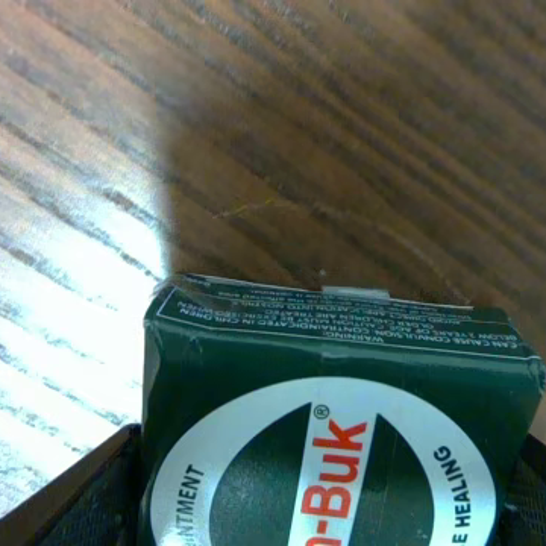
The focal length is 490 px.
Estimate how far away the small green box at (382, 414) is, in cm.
7.2
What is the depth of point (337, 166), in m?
0.09
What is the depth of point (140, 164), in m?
0.09
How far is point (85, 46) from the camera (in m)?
0.08
